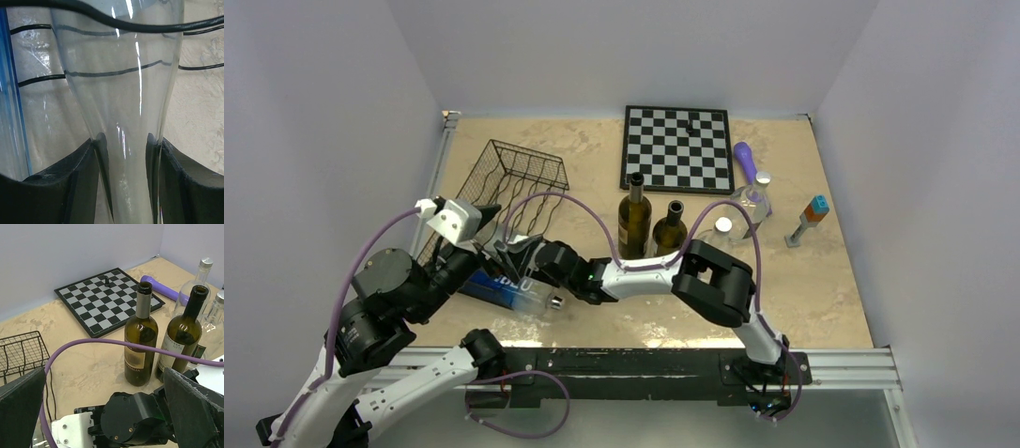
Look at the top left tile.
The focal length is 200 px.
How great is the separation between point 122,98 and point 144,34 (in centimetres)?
6.8

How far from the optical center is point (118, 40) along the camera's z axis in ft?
0.625

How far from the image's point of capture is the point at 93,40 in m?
0.183

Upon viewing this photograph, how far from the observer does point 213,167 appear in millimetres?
208

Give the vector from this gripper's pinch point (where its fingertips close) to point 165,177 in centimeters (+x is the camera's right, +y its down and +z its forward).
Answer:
(1.4, 0.3, -5.5)

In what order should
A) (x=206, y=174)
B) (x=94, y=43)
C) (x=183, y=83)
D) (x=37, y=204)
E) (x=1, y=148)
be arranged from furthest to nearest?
(x=183, y=83), (x=94, y=43), (x=1, y=148), (x=206, y=174), (x=37, y=204)

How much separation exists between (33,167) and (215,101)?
19.1 cm

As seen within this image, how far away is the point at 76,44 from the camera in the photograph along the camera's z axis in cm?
17.8

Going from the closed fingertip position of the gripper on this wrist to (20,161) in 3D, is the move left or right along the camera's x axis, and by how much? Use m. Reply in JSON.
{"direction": "left", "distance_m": 0.081}

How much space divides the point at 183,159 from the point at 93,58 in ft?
0.401

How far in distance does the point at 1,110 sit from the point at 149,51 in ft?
0.458

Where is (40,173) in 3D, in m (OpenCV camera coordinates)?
(-0.028, 0.024, 0.082)

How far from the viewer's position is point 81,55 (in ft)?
0.587

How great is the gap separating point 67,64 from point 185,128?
5.06 inches

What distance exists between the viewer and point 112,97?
186 millimetres

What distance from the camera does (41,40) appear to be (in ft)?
0.555

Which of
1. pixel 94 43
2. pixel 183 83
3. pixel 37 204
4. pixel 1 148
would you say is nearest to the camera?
pixel 37 204

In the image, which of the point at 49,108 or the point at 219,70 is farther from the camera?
the point at 219,70

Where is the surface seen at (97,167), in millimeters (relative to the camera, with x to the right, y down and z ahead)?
(-7, 26, 97)

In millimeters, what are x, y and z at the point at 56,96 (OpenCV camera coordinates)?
(-45, -13, 169)

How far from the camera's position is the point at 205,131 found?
208 mm

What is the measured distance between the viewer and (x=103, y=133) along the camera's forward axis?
0.179 meters

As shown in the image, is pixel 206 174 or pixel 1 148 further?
pixel 1 148

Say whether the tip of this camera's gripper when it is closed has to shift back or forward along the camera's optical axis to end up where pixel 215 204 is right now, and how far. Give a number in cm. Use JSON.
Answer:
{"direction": "back", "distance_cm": 10.3}

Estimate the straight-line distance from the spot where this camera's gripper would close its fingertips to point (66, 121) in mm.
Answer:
57

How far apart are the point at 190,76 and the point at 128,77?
0.224ft
